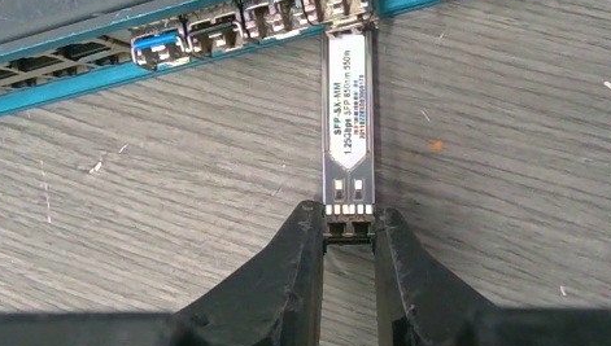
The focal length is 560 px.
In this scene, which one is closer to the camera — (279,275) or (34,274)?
(279,275)

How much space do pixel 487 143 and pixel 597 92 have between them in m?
0.03

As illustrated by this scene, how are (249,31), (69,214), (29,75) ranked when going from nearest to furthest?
1. (249,31)
2. (29,75)
3. (69,214)

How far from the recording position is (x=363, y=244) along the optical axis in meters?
0.15

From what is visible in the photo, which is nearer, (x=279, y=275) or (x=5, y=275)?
(x=279, y=275)

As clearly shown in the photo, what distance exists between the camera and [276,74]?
0.16m

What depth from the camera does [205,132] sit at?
0.17 m

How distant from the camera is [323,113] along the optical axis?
0.14m

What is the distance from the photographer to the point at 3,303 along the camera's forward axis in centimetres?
18.7

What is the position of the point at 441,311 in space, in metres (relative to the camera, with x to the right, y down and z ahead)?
(0.020, 0.020, 0.079)

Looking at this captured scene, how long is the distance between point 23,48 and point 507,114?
11.6 centimetres

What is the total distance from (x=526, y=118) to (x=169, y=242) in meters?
0.11

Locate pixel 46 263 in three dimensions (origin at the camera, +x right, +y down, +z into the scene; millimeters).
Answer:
(-79, 28, 182)

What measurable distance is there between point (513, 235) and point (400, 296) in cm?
6.7

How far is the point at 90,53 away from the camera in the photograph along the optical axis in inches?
5.77

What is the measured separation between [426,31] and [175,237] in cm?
9.3

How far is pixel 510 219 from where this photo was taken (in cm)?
14.1

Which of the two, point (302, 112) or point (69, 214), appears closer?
point (302, 112)

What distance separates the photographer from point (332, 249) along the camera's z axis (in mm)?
155

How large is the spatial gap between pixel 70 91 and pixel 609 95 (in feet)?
0.49

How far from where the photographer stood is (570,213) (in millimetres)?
137

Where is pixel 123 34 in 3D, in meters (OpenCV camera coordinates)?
(-0.043, -0.033, 0.138)

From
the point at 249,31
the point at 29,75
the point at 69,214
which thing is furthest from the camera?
the point at 69,214
